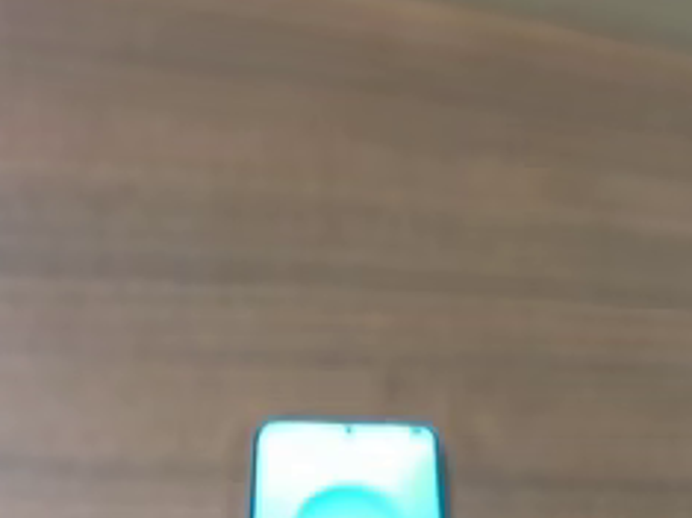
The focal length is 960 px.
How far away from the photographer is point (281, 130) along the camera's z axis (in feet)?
1.610

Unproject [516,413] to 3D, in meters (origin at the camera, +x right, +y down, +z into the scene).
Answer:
(0.072, 0.065, 0.395)

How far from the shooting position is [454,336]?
41.9cm

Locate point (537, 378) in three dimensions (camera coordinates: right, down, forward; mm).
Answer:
(84, 52, 409)

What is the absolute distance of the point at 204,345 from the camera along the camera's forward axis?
1.308 ft

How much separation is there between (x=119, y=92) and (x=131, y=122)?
2.2 cm

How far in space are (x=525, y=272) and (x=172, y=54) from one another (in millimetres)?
214

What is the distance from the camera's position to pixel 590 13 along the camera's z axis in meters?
0.598

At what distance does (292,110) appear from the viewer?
1.647ft

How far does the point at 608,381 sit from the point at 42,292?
236 millimetres

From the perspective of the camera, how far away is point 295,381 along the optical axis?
1.290 feet

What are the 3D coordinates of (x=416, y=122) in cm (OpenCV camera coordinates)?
(3.9, -7.3, 51.3)

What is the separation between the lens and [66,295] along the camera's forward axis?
40.7 cm

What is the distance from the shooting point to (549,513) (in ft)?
1.200

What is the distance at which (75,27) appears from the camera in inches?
20.41

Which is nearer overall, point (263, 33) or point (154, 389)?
point (154, 389)

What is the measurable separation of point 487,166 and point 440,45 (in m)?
0.101

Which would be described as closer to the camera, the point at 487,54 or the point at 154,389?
the point at 154,389

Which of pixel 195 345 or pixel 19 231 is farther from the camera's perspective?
pixel 19 231

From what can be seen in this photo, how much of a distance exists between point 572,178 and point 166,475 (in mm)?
261

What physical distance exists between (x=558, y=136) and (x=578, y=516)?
0.764 feet

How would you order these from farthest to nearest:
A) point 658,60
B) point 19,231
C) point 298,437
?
point 658,60 → point 19,231 → point 298,437

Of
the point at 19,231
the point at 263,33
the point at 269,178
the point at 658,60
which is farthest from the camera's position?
the point at 658,60
